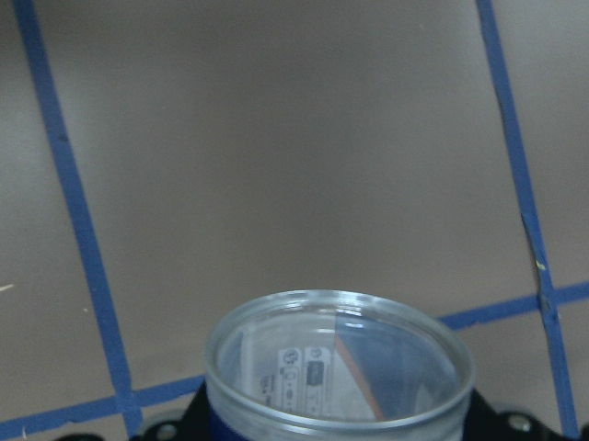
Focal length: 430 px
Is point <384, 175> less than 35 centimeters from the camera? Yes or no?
yes
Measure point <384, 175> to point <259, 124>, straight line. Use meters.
approximately 0.073 meters
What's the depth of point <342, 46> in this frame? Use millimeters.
approximately 229 millimeters
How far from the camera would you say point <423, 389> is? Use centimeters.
approximately 13.9 centimeters
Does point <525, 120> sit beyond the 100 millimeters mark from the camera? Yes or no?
yes
